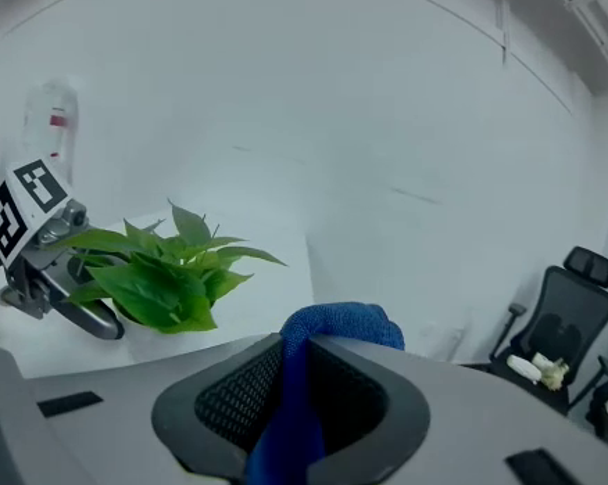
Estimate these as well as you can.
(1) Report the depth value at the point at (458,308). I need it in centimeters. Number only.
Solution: 106.4
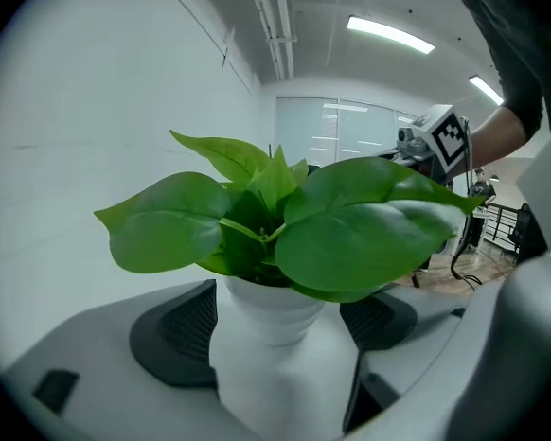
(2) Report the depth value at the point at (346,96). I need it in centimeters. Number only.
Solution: 171.8
